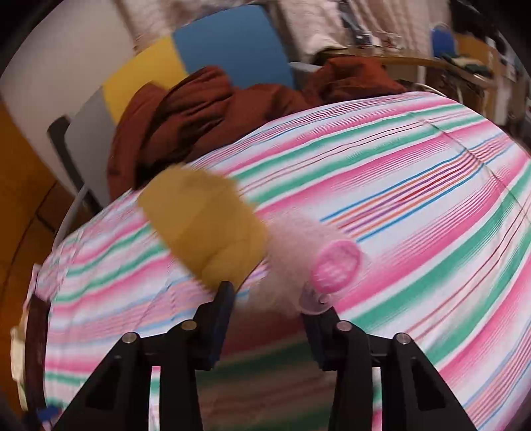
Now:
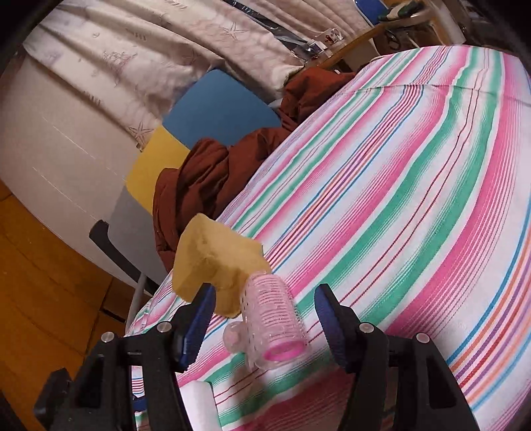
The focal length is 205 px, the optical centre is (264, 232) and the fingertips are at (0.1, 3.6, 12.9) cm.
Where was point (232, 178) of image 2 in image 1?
[226, 126]
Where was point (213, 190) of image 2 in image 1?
[197, 130]
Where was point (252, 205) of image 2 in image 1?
[239, 172]
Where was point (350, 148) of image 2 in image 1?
[391, 176]
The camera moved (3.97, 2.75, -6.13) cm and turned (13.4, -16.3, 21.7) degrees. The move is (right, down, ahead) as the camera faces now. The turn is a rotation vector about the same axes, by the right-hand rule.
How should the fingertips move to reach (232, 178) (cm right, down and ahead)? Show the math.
Same point in image 1: (226, 126)
Lens distortion: too large to triangulate
Depth ≈ 35.4 cm
Right of the camera ≈ -5.8 cm
Down from the camera ≈ -9.7 cm
Offset = (right, down, depth) - fingertips = (-5.8, -9.7, 35.4) - (0.1, 3.6, 12.9) = (-5.9, -13.3, 22.5) cm
Between the fingers? no
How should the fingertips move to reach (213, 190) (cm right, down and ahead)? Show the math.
Same point in image 1: (197, 130)
Lens distortion: too large to triangulate
Depth ≈ 34.8 cm
Right of the camera ≈ -9.0 cm
Down from the camera ≈ -7.5 cm
Offset = (right, down, depth) - fingertips = (-9.0, -7.5, 34.8) - (0.1, 3.6, 12.9) = (-9.1, -11.1, 21.9) cm
Between the fingers? no
